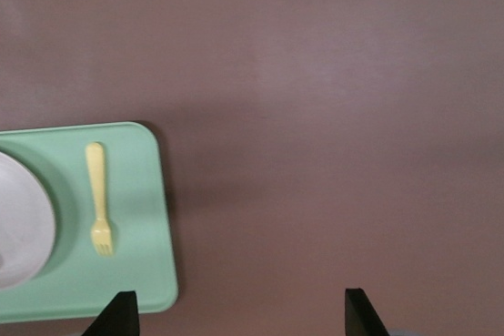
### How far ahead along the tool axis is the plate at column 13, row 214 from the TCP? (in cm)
30.0

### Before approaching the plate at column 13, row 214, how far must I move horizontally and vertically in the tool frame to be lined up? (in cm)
left by 32.1 and down by 3.9

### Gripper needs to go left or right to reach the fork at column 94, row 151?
left

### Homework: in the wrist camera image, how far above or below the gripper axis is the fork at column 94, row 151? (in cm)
up by 4.5

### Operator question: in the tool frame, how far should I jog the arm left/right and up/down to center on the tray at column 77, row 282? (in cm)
left by 24.8 and down by 13.9

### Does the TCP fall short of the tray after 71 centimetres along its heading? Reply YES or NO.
NO

